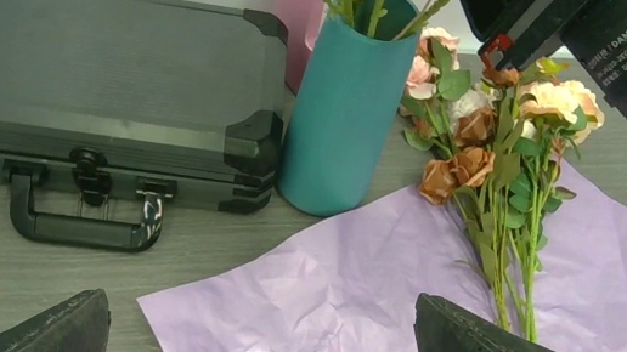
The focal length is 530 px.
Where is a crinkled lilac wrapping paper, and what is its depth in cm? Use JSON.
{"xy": [286, 334], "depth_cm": 46.7}
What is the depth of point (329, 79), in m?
0.41
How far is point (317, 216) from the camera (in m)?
0.55
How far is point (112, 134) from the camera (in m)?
0.44
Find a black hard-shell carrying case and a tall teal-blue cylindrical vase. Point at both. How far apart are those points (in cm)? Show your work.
Black hard-shell carrying case: pixel (92, 91), depth ~ 46.1 cm
Tall teal-blue cylindrical vase: pixel (350, 94), depth ~ 41.8 cm
Offset in the image plane ~ 22.1 cm
Depth offset = 46.1 - 41.8 = 4.3 cm
Total distance = sqrt(offset in the image plane**2 + depth offset**2) = sqrt(22.1**2 + 4.3**2) = 22.5 cm
